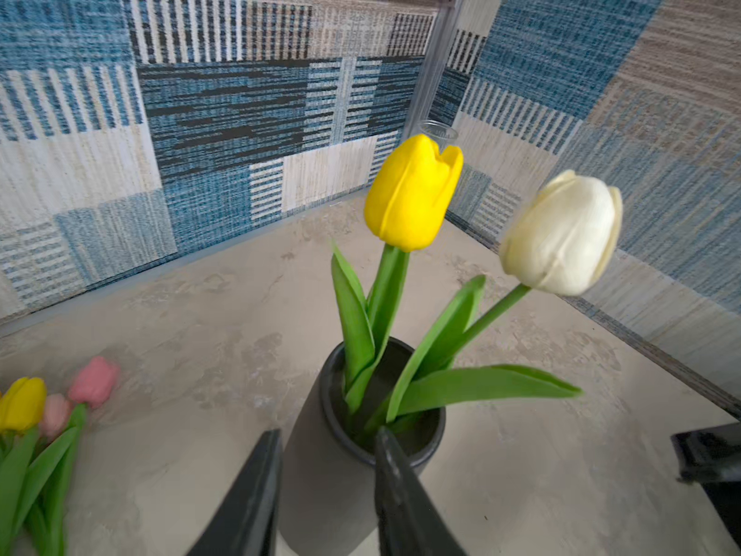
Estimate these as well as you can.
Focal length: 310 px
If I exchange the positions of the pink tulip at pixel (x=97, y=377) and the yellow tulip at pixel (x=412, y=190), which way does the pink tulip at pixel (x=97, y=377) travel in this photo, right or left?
right

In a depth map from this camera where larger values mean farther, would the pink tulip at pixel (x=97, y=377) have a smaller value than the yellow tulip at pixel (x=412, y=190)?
no

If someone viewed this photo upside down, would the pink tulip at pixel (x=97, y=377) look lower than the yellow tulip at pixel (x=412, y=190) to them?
no

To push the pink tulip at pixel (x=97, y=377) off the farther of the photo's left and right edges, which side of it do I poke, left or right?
left

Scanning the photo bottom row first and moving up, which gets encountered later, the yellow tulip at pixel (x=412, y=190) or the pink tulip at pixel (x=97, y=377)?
the yellow tulip

